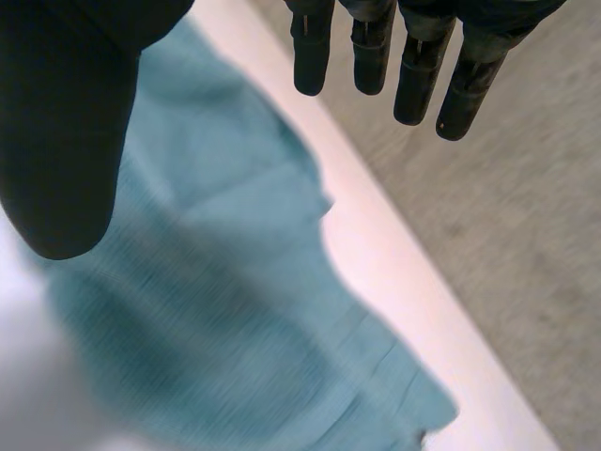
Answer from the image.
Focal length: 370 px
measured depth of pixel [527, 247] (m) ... 0.625
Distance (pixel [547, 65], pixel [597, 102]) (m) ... 0.094
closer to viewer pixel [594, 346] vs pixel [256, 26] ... pixel [594, 346]
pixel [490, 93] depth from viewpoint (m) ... 0.633
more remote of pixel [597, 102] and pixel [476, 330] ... pixel [476, 330]
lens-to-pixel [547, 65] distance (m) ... 0.584
